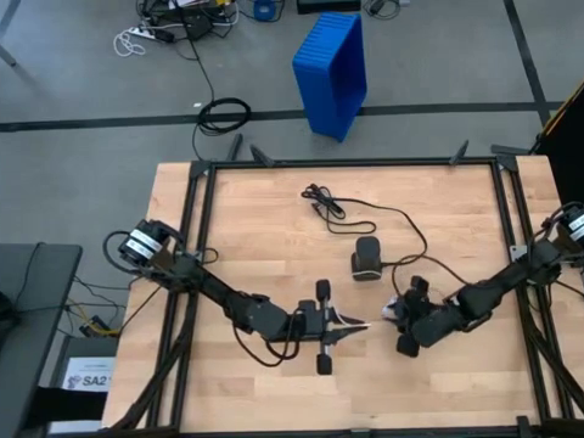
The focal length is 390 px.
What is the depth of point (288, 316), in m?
0.79
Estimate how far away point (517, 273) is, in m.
0.72
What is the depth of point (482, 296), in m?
0.77
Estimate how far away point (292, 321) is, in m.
0.78
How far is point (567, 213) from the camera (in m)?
0.69
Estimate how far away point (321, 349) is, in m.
0.78
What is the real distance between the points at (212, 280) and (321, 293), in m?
0.21
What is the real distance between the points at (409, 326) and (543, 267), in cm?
29.9
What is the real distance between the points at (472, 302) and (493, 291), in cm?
5.0
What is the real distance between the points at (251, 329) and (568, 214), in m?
0.63
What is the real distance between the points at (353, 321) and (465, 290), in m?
0.24
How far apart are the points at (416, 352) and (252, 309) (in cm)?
39.4
